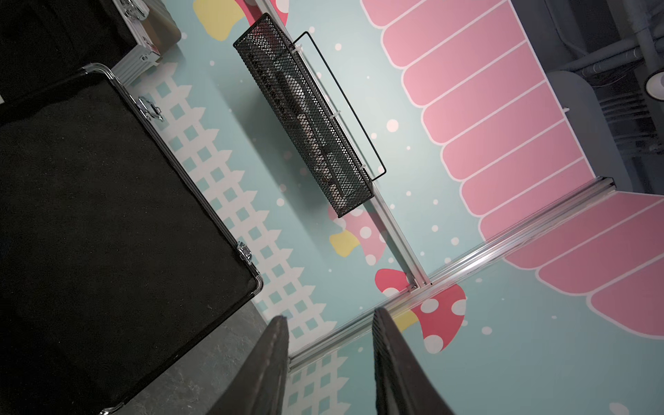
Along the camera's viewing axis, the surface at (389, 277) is six hundred seventy-one millimetres out.
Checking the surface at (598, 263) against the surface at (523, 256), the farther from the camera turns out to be the surface at (523, 256).
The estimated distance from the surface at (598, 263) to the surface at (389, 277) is four hundred twenty-four millimetres.
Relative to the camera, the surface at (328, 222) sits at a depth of six hundred fifty-three millimetres.
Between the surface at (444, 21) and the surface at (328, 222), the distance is five hundred sixty millimetres.
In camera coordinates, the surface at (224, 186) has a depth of six hundred forty-five millimetres.
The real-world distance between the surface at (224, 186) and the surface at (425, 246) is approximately five hundred eighty-three millimetres.
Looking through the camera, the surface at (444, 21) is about five hundred seventy-six millimetres away.
